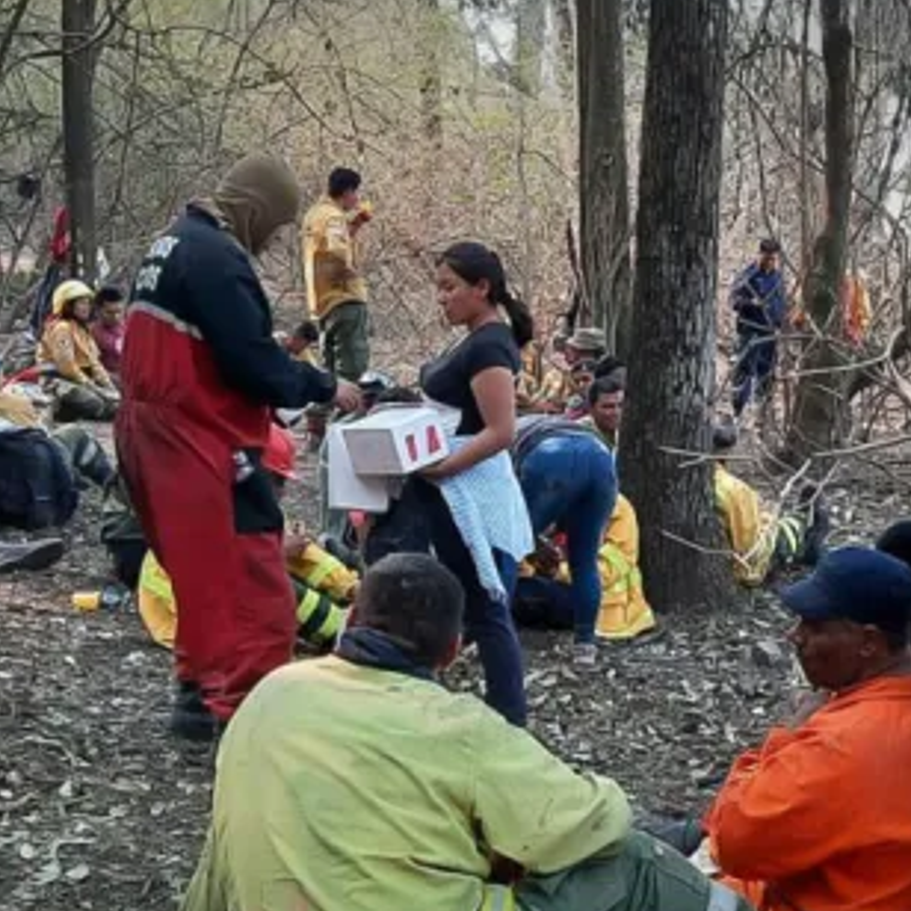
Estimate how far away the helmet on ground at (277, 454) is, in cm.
816.4
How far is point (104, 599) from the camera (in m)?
8.852
